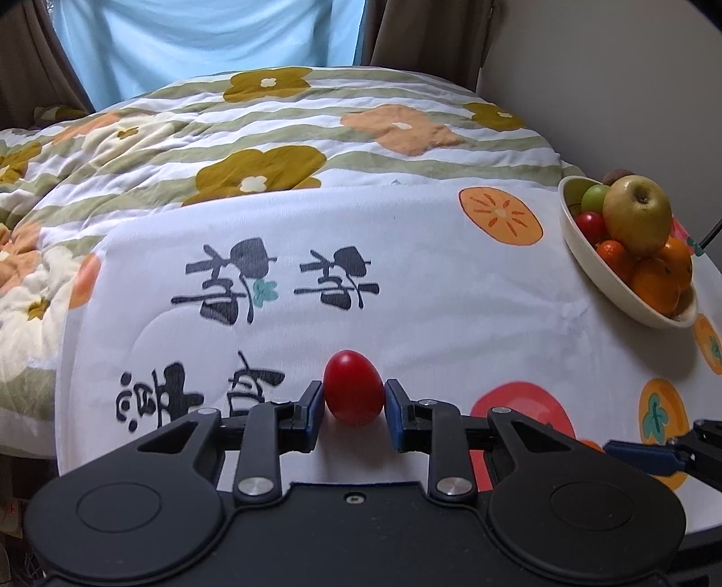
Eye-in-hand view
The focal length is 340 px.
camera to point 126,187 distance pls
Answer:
about 559 mm
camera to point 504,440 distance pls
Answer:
about 80 mm
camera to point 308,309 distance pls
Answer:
about 201 mm
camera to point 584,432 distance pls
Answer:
about 170 mm
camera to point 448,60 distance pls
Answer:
about 1133 mm
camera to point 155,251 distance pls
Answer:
about 213 mm
